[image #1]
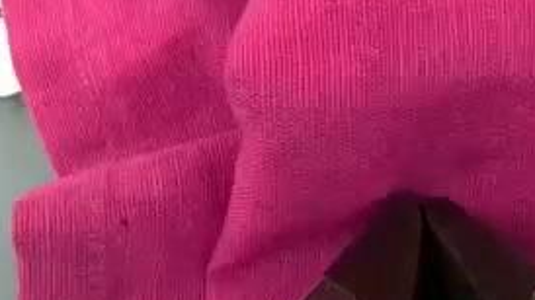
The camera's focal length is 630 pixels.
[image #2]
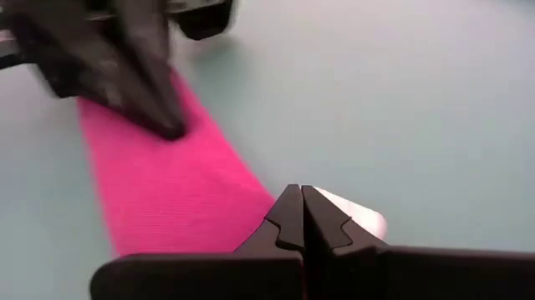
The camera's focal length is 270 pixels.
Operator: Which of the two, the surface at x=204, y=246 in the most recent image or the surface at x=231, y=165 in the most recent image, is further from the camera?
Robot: the surface at x=231, y=165 in the most recent image
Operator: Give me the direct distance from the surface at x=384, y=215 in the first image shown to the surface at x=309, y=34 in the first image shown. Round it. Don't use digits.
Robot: three centimetres
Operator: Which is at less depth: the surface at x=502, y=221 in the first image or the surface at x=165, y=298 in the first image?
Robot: the surface at x=502, y=221 in the first image
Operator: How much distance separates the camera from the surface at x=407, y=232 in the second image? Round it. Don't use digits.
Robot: thirteen centimetres
